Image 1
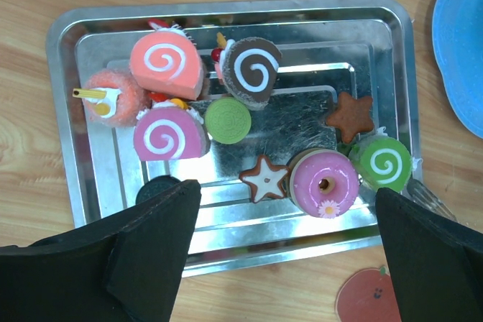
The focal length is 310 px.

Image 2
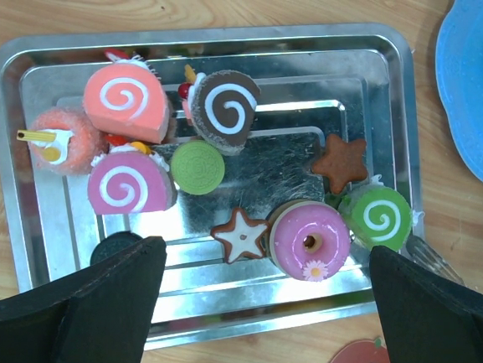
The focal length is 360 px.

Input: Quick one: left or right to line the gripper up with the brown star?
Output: Right
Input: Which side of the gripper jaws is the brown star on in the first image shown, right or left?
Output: Right
